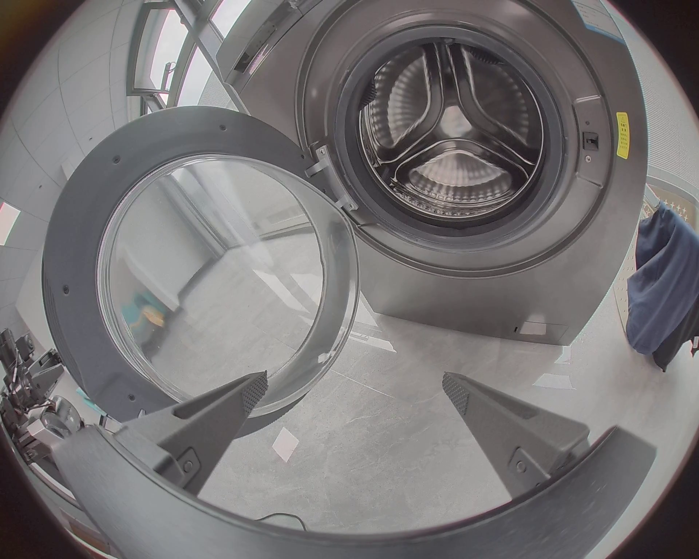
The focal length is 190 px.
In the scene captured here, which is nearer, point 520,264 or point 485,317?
point 520,264

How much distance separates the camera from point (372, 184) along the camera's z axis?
0.333m

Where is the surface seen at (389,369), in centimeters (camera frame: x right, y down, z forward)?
(11.2, 25.8, 50.5)

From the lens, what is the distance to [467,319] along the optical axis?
41.5 centimetres

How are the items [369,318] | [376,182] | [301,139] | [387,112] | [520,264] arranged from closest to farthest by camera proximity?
[520,264] → [301,139] → [376,182] → [387,112] → [369,318]

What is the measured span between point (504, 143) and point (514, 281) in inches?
13.18

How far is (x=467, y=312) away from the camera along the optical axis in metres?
0.395

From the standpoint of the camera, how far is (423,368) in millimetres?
463

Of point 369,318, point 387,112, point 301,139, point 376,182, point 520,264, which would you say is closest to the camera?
point 520,264

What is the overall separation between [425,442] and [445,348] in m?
0.248

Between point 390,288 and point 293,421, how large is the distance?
51.0 cm

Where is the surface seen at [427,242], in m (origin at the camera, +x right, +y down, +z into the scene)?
(0.137, -0.065, 0.318)

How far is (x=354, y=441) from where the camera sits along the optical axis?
39.5 cm

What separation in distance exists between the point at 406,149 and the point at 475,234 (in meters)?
0.362

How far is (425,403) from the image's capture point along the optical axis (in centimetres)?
39.7

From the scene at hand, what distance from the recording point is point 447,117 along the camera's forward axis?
1.136 feet

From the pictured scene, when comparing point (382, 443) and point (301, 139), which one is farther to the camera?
point (382, 443)

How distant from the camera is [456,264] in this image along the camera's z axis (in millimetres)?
321

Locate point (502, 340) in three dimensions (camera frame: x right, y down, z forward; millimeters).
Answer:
(401, 160, 403)

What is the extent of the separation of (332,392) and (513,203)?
2.081ft

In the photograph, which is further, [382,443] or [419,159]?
[419,159]

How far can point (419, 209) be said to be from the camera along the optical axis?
354 millimetres

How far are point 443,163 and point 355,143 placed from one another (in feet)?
1.016
